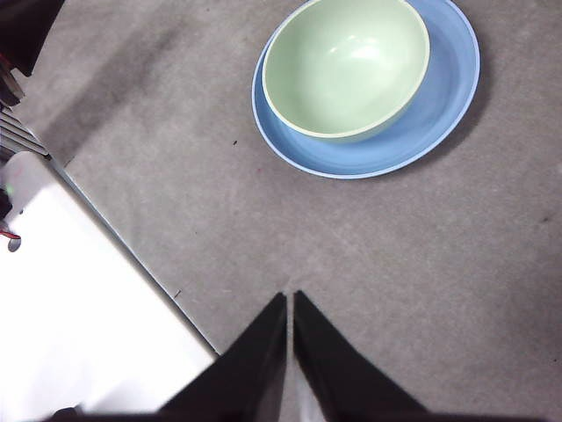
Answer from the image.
How far is it from the spot at (264, 28) over to the bowl at pixel (344, 66)? A rough figure will do. Tell me briefly.
The estimated distance from the bowl at pixel (344, 66) to the spot at (264, 28) is 11 cm.

